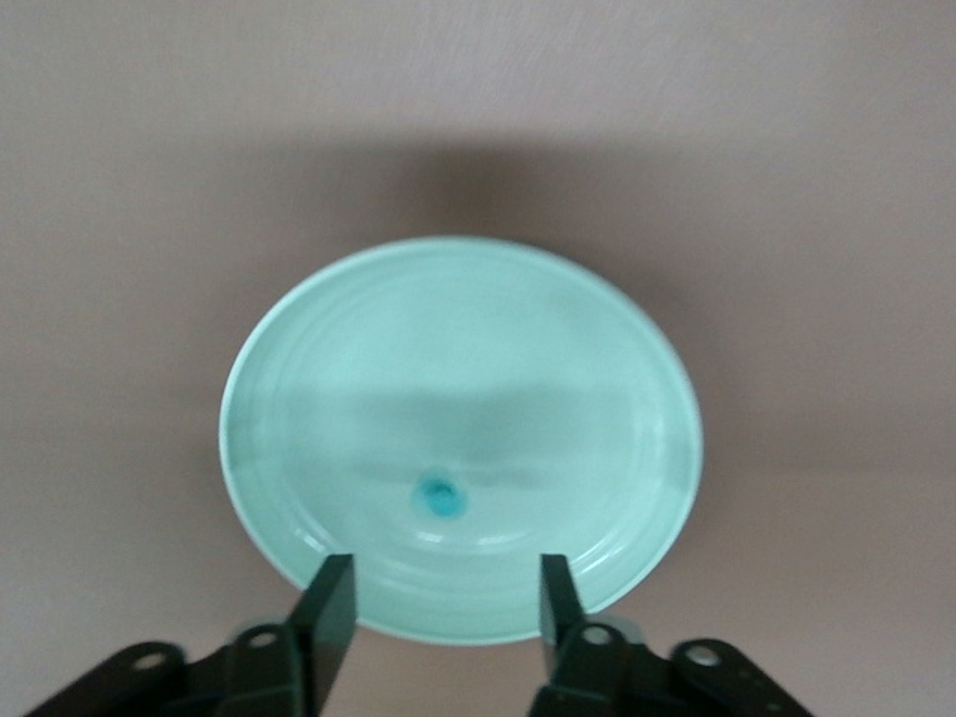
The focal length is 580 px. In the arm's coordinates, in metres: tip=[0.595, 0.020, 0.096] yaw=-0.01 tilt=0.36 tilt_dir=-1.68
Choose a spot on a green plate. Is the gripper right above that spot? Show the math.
Green plate: at (453, 410)
Spot straight below the gripper: (467, 408)
Error right in the image: about -0.006 m
Error up in the image: about -0.001 m
Image right, in the arm's axes = (cos(yaw), sin(yaw)) = (cos(-0.01), sin(-0.01)) = (1.000, -0.010)
Image up, in the arm's axes = (-sin(yaw), cos(yaw)) = (0.010, 1.000)
Move = error right * image right + error up * image up = -0.006 * (1.000, -0.010) + (-0.001) * (0.010, 1.000) = (-0.006, -0.001) m
Goal = tip + move = (0.595, 0.020) + (-0.006, -0.001) = (0.589, 0.019) m
Length of the move = sqrt((-0.006)^2 + (-0.001)^2) = 0.006 m
Lined up (within 0.02 m)? 0.006 < 0.02, so yes
